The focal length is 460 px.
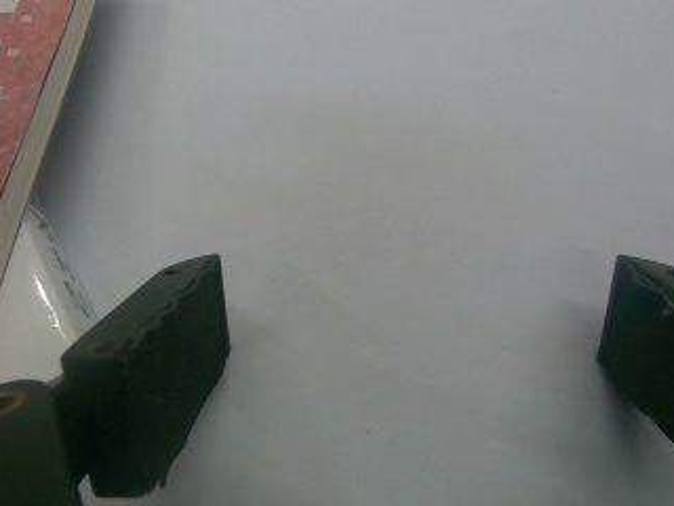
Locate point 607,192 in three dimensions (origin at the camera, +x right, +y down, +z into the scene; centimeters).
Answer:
(7.2, -1.6, 11.6)

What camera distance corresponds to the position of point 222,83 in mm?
144

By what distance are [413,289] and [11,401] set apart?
76 mm

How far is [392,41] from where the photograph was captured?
0.148 m

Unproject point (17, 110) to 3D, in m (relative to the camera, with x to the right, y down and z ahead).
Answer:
(-0.073, -0.033, 0.110)

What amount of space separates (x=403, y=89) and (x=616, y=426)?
10.5cm

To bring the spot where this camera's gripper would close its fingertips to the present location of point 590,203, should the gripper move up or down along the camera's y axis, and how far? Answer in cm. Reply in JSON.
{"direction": "up", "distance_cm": 1.9}

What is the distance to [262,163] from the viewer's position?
12.8 centimetres

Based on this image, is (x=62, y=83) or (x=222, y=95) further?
(x=222, y=95)

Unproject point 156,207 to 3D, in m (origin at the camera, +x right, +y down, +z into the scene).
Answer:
(-0.047, -0.012, 0.123)

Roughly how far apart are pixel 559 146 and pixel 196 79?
4.35 inches

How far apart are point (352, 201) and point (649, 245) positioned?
0.076 m

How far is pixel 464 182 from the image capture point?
12.1 centimetres

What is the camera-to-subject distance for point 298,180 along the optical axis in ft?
0.409

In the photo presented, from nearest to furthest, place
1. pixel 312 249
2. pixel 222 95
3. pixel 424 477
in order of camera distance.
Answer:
pixel 424 477, pixel 312 249, pixel 222 95

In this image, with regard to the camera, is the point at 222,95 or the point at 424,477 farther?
the point at 222,95

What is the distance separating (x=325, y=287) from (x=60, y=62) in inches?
3.39

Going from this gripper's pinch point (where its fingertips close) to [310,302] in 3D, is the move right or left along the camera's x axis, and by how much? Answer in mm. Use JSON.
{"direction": "left", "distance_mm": 24}

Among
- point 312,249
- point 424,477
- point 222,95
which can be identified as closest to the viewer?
point 424,477

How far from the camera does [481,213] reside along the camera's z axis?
0.116 meters

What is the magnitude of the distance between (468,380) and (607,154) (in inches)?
3.02

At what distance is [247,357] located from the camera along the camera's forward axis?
0.338 feet

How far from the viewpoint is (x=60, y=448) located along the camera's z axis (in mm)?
51

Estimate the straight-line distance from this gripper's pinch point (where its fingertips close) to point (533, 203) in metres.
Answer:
0.039

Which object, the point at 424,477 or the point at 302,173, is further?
the point at 302,173

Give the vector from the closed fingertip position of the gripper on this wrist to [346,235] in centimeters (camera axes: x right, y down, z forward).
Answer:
(-1.5, -1.1, 0.4)

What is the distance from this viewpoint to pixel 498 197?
0.118m
